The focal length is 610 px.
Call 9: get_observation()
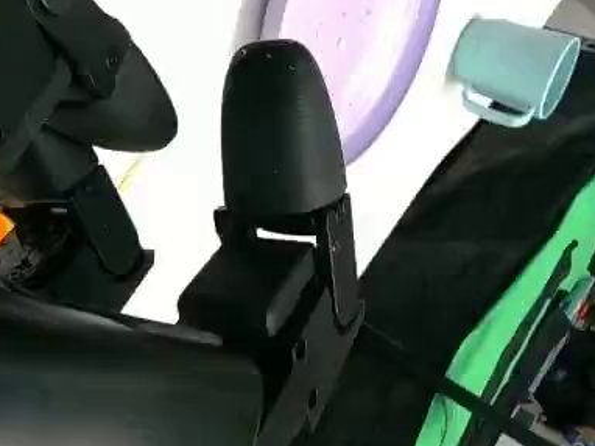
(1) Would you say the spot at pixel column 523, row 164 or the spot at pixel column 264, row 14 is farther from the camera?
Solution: The spot at pixel column 523, row 164.
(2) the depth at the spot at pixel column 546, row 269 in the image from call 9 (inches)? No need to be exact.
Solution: About 40 inches.
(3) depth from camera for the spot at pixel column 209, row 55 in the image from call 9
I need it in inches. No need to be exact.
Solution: About 12 inches.
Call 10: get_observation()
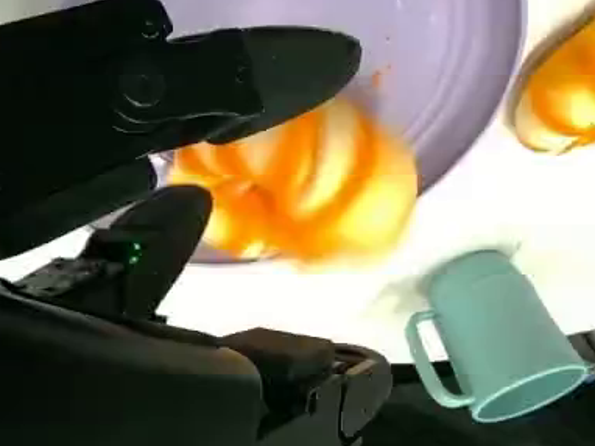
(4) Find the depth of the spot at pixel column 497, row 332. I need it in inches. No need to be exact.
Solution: About 15 inches.
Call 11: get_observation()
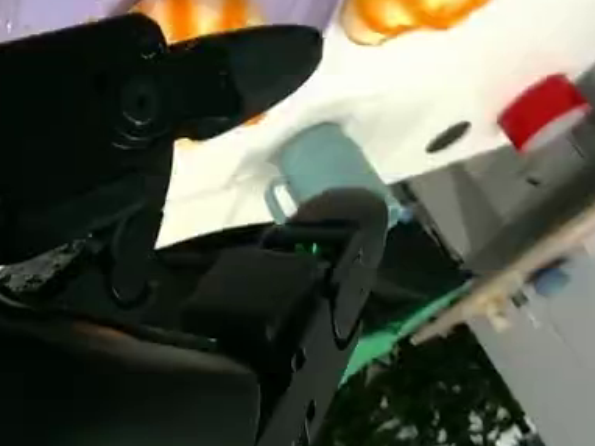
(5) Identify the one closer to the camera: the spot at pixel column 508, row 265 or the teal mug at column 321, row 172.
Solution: The teal mug at column 321, row 172.
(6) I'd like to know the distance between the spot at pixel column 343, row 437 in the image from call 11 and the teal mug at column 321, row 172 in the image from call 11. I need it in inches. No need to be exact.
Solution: About 156 inches.
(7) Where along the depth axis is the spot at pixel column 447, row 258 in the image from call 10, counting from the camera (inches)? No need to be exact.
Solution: About 16 inches.
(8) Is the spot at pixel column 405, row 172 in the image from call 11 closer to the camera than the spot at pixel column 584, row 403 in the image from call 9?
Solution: Yes.
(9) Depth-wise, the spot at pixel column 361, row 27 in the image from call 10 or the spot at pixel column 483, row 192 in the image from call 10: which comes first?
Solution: The spot at pixel column 361, row 27 in the image from call 10.
